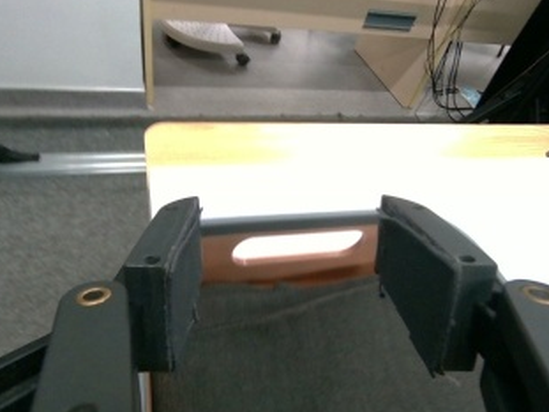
Distance of point x=267, y=243 from the lens?
a. 1.2 feet
b. 0.4 feet
c. 0.7 feet
d. 2.1 feet
-> c
Which has more distance from the camera: point x=421, y=76 or point x=473, y=131?
a. point x=421, y=76
b. point x=473, y=131
-> a
Camera-to-point x=330, y=76 range?
a. 6.1 feet
b. 3.3 feet
-> a
In this picture, how far from the camera is point x=226, y=62?
a. 3.2 feet
b. 18.4 feet
c. 5.7 feet
d. 10.3 feet
-> c
i need the depth for point x=316, y=57
a. 10.7 feet
b. 6.5 feet
-> b
Tell me the distance between point x=226, y=62 and point x=89, y=73.
a. 4.5 feet
b. 2.2 feet
c. 1.1 feet
-> b
how far away is point x=89, y=73 from the camera in this shot
a. 2.2 feet
b. 4.0 feet
-> b
If you stretched a string from point x=267, y=243 straight to point x=421, y=76, how long would it be?
a. 13.9 feet
b. 3.5 feet
c. 5.6 feet
d. 8.8 feet
-> c
